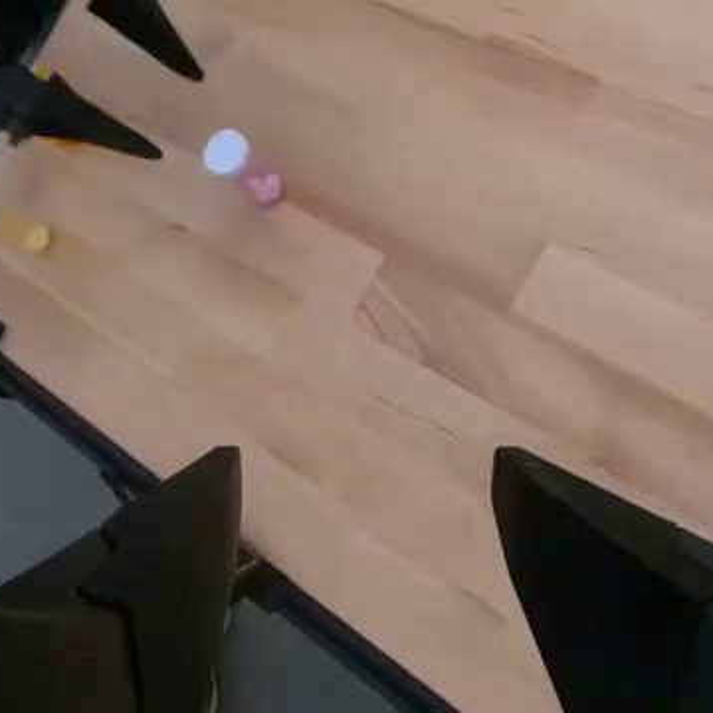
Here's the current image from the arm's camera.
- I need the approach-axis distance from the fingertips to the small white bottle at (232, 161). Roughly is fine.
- Approximately 28 cm.
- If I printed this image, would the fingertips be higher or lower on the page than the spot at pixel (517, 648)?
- Higher.
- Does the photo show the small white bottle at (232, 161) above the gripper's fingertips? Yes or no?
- Yes.
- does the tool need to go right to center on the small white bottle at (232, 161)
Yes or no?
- No
